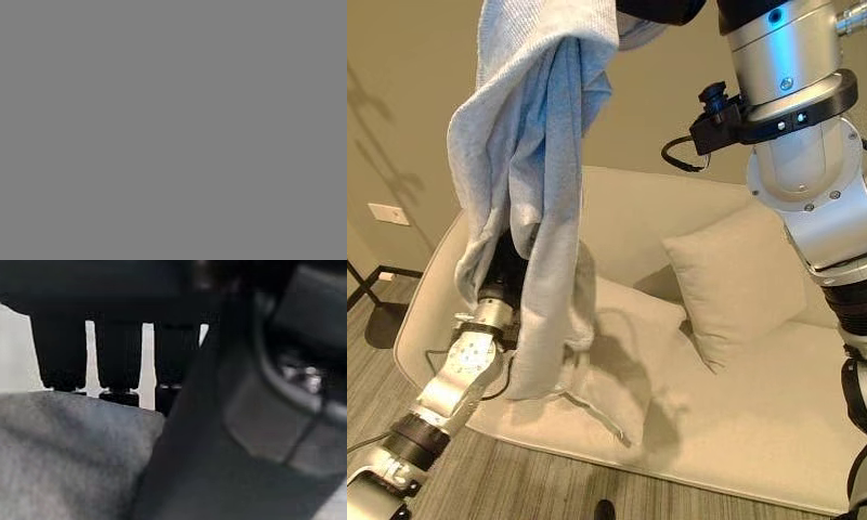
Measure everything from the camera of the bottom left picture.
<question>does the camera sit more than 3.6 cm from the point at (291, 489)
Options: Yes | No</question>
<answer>Yes</answer>
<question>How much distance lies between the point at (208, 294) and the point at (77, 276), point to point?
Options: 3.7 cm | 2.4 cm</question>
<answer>2.4 cm</answer>
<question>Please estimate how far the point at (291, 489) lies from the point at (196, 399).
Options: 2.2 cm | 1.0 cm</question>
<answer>2.2 cm</answer>
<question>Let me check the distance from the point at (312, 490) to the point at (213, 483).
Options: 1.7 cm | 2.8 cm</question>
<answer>1.7 cm</answer>
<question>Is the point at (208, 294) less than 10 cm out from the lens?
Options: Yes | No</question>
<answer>Yes</answer>
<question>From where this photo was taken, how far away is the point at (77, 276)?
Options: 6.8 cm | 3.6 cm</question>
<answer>6.8 cm</answer>
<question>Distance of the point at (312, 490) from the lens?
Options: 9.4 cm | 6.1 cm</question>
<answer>6.1 cm</answer>
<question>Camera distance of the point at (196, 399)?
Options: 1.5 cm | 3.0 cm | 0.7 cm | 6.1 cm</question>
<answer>6.1 cm</answer>
